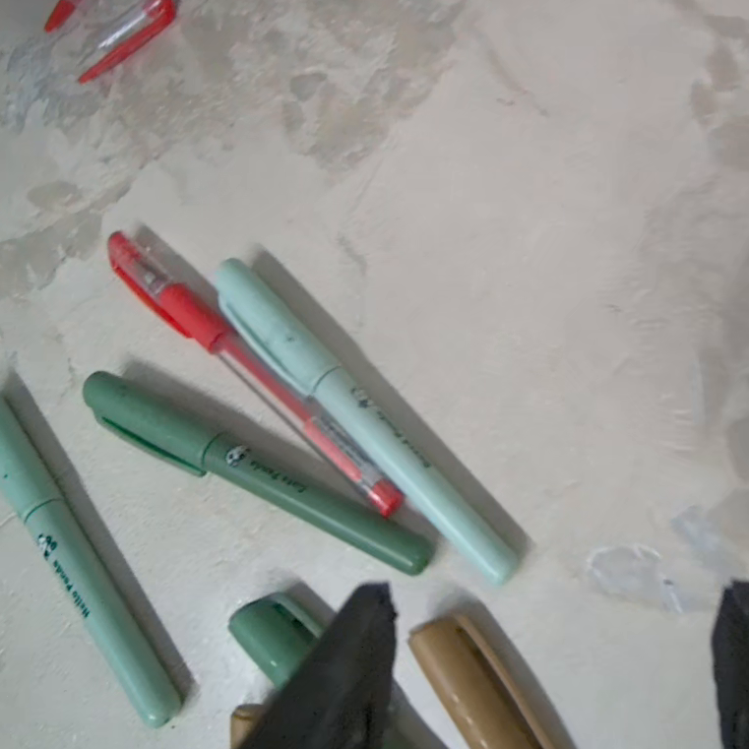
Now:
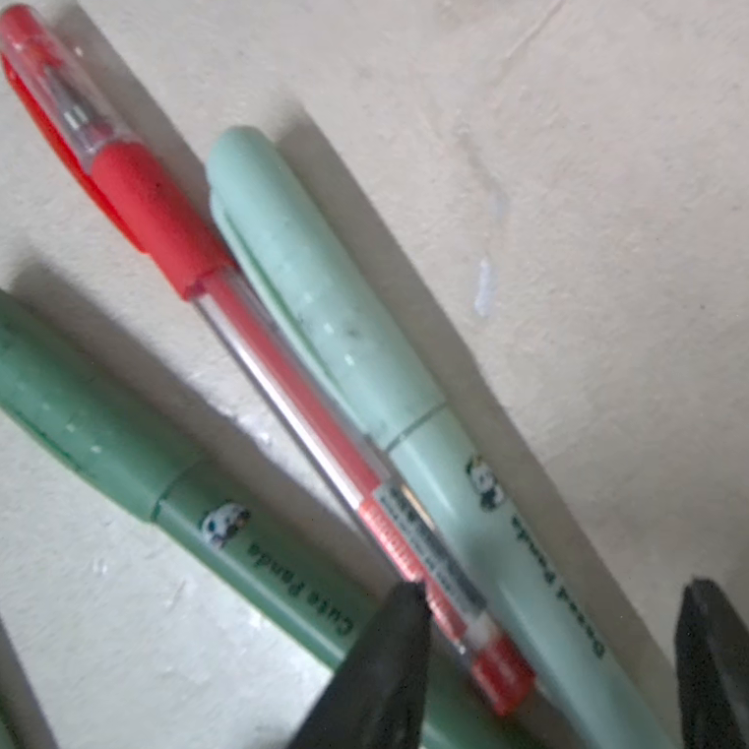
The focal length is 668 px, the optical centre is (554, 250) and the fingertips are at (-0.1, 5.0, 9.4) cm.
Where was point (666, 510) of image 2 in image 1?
[459, 394]
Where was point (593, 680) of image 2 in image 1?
[427, 482]
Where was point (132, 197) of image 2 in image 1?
[180, 310]
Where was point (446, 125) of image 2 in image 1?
[332, 235]
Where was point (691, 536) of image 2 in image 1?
[473, 404]
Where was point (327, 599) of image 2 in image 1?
[291, 478]
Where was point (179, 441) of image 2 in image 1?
[211, 424]
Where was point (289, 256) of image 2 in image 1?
[256, 311]
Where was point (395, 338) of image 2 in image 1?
[311, 338]
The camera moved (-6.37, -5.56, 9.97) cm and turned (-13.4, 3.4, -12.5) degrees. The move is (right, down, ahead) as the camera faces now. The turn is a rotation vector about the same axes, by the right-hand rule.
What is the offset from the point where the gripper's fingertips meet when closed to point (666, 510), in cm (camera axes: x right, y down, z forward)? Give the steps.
Match in image 1: (459, 394)
Lens distortion: small
Corrected for the turn = (459, 394) rotated by (13.4, -3.4, 12.5) degrees = (409, 210)
Parallax in y = 210 - 510 = -300 px
Pixels from centre = 210 - 250 = -40 px
Depth = (focal length * move down - pixels from centre * move ahead) / parallax = (668 * (-5.56) - (-40) * 9.97) / (-300) = (-3714.08 - (-398.8)) / (-300) = -3315.28 / (-300) = 11.1 cm
Right of the camera: about 1.8 cm
Down from the camera: about 4.0 cm
Offset = (right, down, depth) - fingertips = (1.8, 4.0, 11.1) - (-0.1, 5.0, 9.4) = (1.9, -1.0, 1.7) cm
Is that point where the fingertips would close? no
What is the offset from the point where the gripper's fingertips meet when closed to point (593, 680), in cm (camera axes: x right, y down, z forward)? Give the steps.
Match in image 1: (427, 482)
Lens distortion: small
Corrected for the turn = (427, 482) rotated by (13.4, -3.4, 12.5) degrees = (363, 285)
Parallax in y = 285 - 680 = -395 px
Pixels from centre = 285 - 250 = 35 px
Depth = (focal length * move down - pixels from centre * move ahead) / parallax = (668 * (-5.56) - 35 * 9.97) / (-395) = (-3714.08 - 348.95) / (-395) = -4063.03 / (-395) = 10.3 cm
Right of the camera: about 0.6 cm
Down from the camera: about 6.2 cm
Offset = (right, down, depth) - fingertips = (0.6, 6.2, 10.3) - (-0.1, 5.0, 9.4) = (0.7, 1.2, 0.9) cm
Is that point where the fingertips would close? maybe
